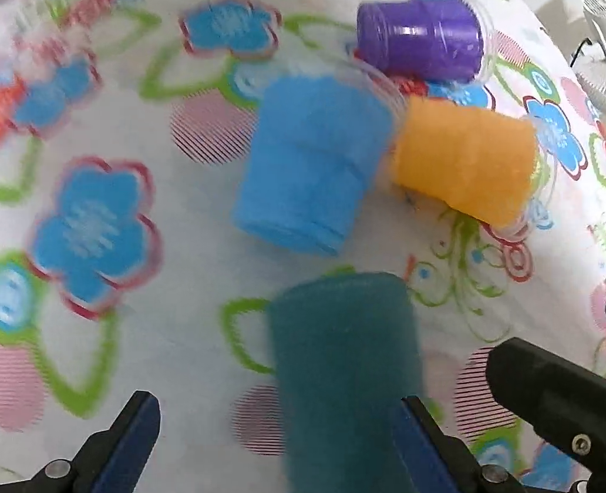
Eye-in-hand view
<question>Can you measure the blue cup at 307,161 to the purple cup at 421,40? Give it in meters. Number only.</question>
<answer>0.136</answer>
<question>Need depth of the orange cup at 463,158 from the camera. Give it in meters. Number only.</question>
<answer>0.167</answer>
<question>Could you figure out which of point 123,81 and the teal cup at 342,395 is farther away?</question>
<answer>point 123,81</answer>
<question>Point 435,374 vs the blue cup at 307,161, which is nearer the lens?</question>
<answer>blue cup at 307,161</answer>
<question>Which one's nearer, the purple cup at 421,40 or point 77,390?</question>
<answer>point 77,390</answer>
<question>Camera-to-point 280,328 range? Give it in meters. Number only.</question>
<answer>0.148</answer>
